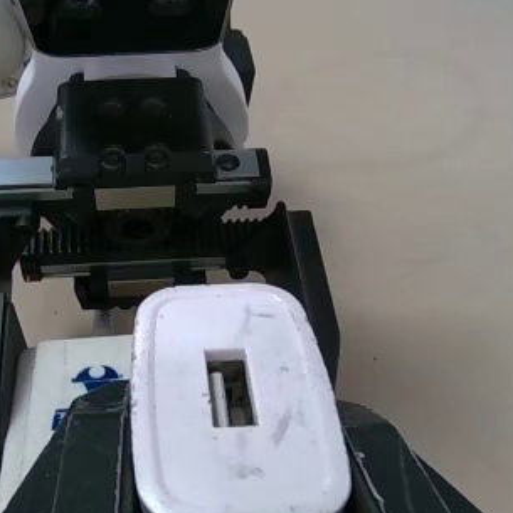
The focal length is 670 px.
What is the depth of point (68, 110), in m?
0.160
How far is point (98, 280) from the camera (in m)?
0.184
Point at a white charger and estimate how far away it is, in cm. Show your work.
Pixel: (236, 438)
Edge pixels: (141, 497), (350, 481)
Size in pixels = sqrt((350 - 141)^2 + (497 - 481)^2) = 210 px
Physical size ≈ 2.2 cm
Depth = focal length * physical size / size in pixels = 670 * 2.2 / 210 = 7.0 cm
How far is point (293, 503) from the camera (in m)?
0.067
